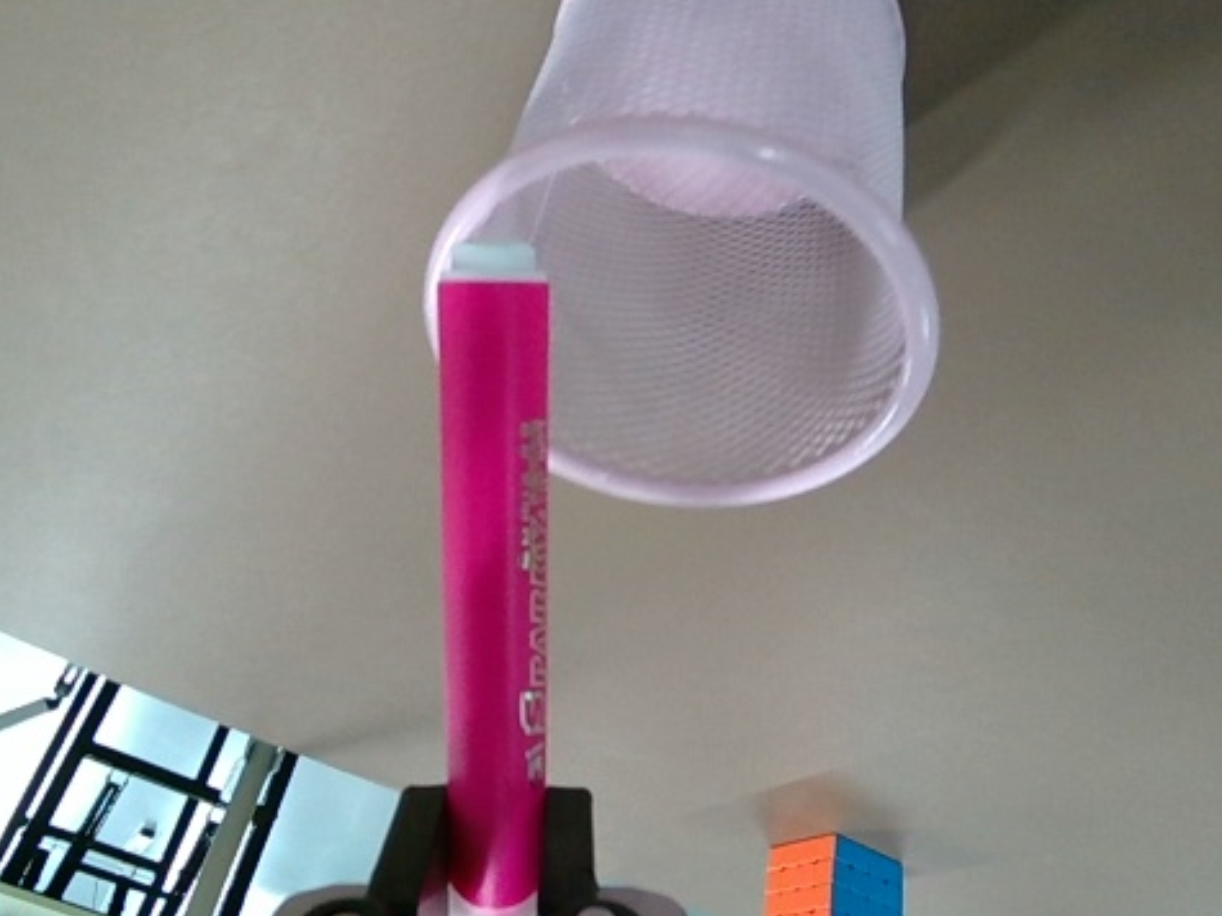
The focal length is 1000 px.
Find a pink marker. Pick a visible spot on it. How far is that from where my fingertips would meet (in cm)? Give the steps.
Where the fingertips would meet: at (493, 846), depth ~ 16.4 cm
Pink marker: at (492, 292), depth ~ 12.4 cm
Forward = object depth - fingertip depth = 12.4 - 16.4 = -4.0 cm
Right of the fingertips ~ 0.2 cm
Down from the fingertips ~ -8.4 cm
Distance = sqrt(forward**2 + right**2 + down**2) = sqrt((-4.0)**2 + 0.2**2 + (-8.4)**2) = 9.3 cm
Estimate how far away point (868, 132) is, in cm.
16.9
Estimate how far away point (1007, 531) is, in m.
0.357
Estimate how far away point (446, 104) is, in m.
0.259
